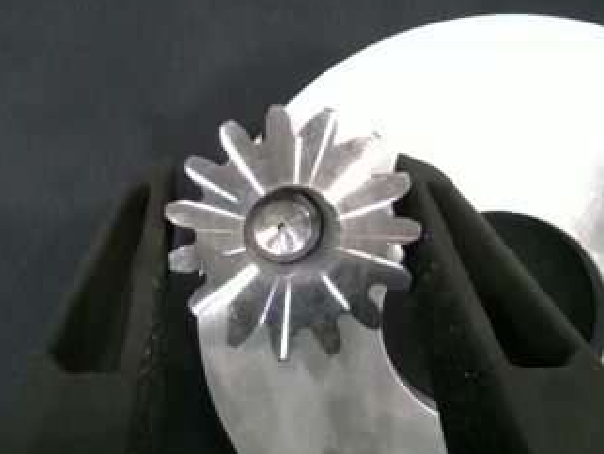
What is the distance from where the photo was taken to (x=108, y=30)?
150mm

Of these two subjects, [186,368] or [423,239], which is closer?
[423,239]

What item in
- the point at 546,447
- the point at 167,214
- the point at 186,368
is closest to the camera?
the point at 546,447

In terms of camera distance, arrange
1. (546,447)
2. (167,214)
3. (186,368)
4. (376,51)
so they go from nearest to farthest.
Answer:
(546,447) < (167,214) < (376,51) < (186,368)

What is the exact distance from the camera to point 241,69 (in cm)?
15.1

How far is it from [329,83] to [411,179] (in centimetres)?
3.8

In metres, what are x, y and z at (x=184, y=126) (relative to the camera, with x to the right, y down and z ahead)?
(-0.029, -0.025, 0.153)

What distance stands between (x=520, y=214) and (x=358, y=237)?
60mm

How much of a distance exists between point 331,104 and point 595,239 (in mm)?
65

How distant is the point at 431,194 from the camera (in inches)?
4.31

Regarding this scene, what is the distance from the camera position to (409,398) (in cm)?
15.1

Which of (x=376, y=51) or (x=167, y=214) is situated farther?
(x=376, y=51)

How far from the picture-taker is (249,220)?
102 mm

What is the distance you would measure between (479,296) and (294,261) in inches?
1.11

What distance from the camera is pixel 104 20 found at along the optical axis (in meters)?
0.149

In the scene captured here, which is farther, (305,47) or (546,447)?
(305,47)

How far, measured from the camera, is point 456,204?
0.105 meters

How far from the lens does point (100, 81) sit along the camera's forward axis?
151mm

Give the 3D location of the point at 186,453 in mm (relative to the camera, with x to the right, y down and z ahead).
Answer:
(-30, 58, 163)

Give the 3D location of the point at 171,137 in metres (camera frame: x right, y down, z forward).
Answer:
(-0.032, -0.022, 0.153)

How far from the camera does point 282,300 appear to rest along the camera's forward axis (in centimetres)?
10.4
